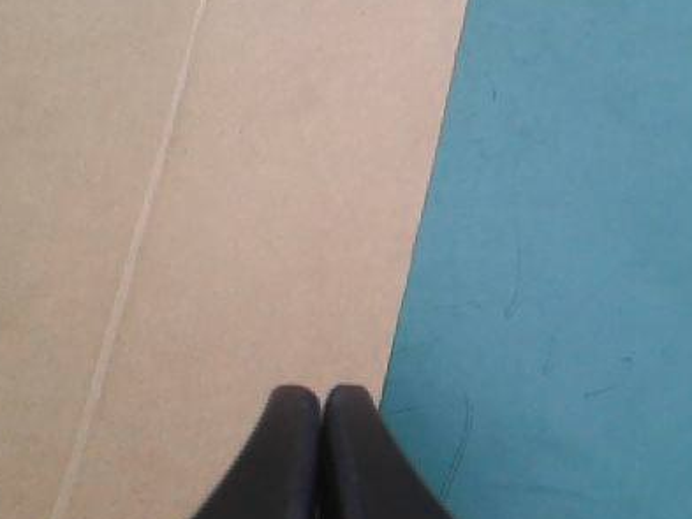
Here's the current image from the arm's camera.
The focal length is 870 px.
Operator: How far away does the bare cover at <666, 192> sit from the point where this was shot? A rough figure will do. Don't use digits.
Robot: Three hundred fourteen millimetres.
Operator: What's the camera's distance to the point at <323, 384>? A rough figure will do. Don't use digits.
Robot: Three hundred one millimetres.
Operator: Camera-to-point at <312, 9> range? A rough figure will do. Don't use digits.
Robot: Three hundred twenty-six millimetres.
